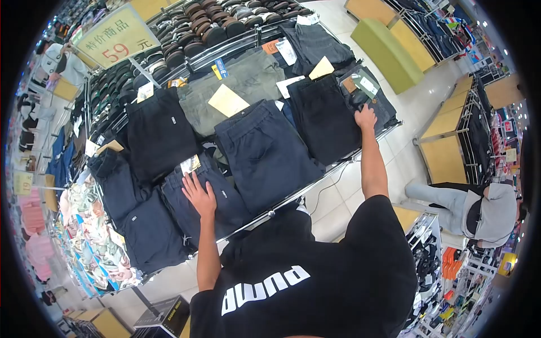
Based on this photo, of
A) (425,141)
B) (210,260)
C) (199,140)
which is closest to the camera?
(210,260)

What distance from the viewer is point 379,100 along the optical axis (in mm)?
635

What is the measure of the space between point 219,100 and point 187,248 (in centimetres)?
55.8

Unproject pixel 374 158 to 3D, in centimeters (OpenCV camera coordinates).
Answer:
(29.1, -3.0, 42.1)

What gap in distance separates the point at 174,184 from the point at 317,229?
4.234 feet

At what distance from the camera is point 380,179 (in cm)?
37.0

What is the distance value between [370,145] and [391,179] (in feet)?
4.59

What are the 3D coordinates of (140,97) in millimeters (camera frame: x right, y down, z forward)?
(-514, -287, 496)

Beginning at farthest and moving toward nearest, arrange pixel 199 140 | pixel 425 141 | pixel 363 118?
pixel 425 141, pixel 199 140, pixel 363 118

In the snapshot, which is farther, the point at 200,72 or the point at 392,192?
the point at 392,192

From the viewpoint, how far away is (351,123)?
63.7 cm

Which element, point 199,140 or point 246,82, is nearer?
point 246,82

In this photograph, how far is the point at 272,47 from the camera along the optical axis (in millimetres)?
632

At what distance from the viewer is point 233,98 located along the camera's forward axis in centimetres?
52.2

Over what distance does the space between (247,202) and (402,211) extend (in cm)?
167.7

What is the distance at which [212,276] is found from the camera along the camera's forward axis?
1.204 feet

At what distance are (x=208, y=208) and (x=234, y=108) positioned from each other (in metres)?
0.35

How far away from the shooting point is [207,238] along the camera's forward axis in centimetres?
47.3

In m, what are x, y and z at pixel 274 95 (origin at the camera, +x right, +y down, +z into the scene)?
(0.015, -0.281, 0.617)

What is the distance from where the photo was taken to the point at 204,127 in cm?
59.0

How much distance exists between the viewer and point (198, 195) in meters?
0.56

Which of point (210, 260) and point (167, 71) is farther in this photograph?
point (167, 71)

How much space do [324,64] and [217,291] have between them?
2.615 ft
